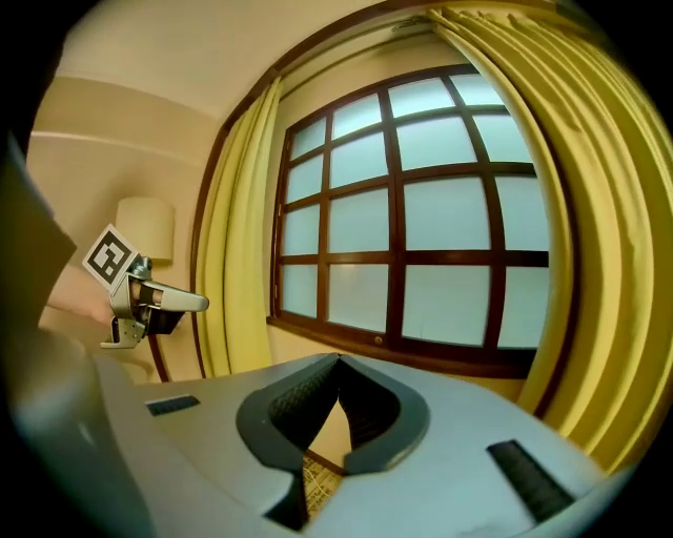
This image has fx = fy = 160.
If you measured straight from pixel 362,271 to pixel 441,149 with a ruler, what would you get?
The distance is about 482 millimeters.
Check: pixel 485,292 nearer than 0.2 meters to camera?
Nope.
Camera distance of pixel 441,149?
381 millimeters or so.
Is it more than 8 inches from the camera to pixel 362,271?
Yep.
